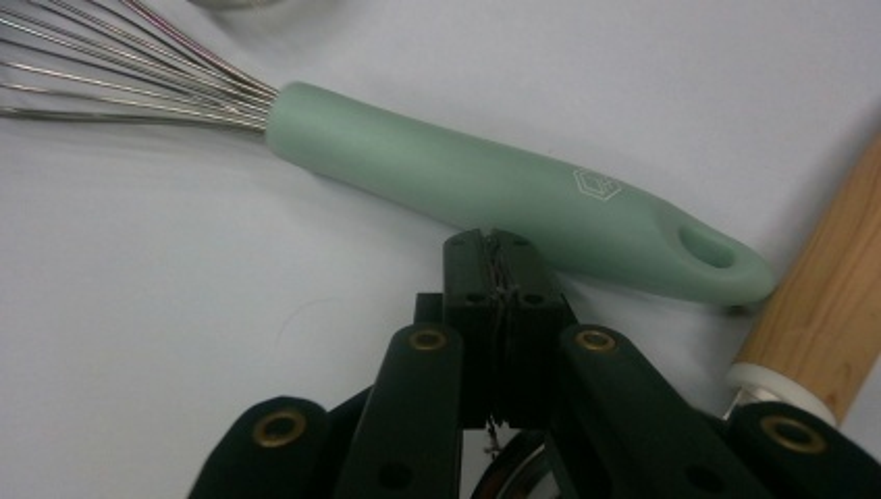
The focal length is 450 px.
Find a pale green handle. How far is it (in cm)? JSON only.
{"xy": [499, 188], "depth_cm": 9.4}
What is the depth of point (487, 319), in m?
0.075
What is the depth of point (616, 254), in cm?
10.8
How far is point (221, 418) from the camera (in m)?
0.114
